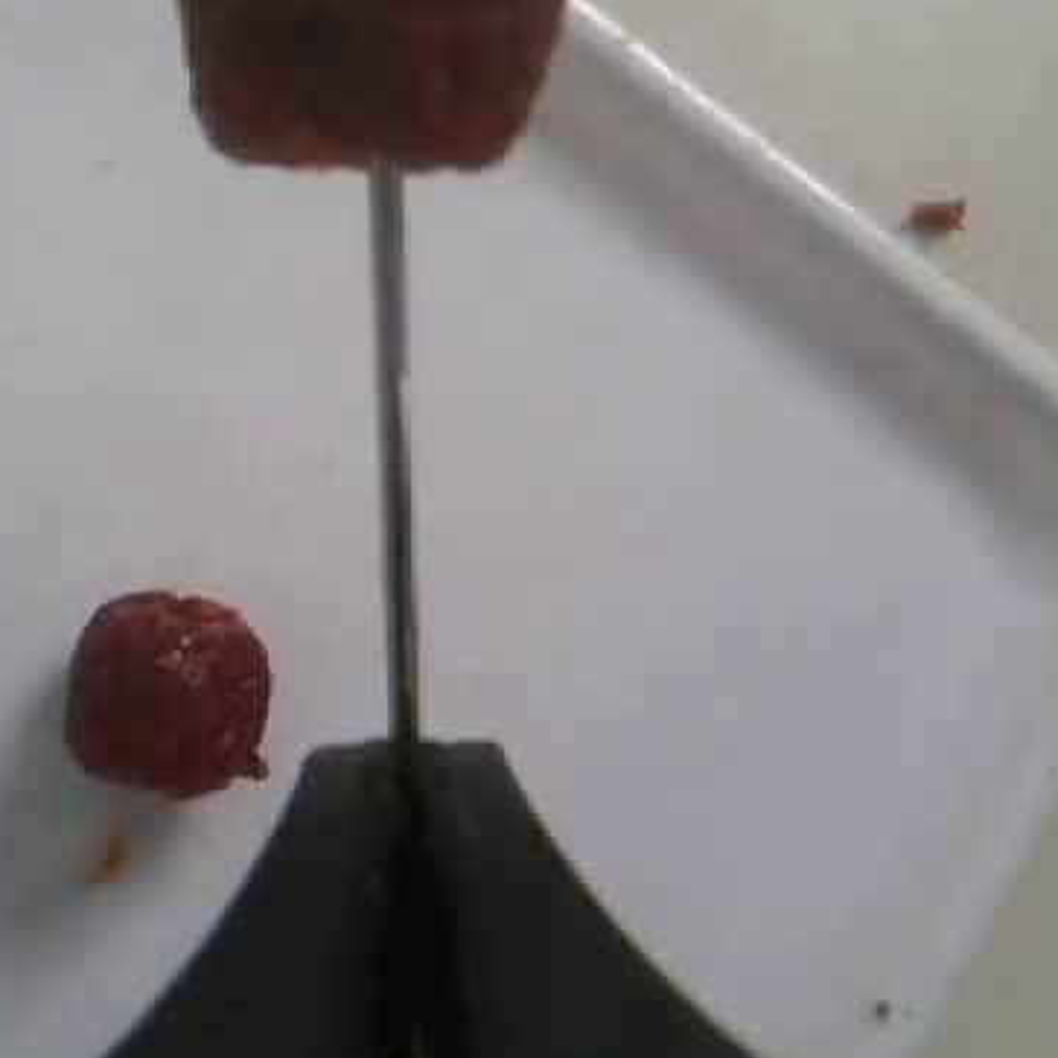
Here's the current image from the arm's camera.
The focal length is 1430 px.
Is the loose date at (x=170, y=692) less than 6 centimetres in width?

yes

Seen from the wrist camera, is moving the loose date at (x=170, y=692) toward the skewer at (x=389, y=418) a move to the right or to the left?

right

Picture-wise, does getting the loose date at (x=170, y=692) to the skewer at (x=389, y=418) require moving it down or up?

up

